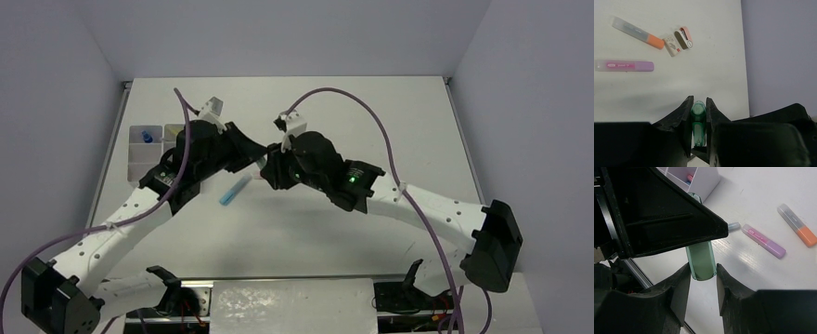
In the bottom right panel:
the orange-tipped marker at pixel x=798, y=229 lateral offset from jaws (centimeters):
right by 21
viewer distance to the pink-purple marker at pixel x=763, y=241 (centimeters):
33
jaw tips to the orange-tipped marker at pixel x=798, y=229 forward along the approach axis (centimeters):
15
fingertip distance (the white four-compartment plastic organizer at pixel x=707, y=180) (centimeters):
30
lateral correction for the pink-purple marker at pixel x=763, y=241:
right
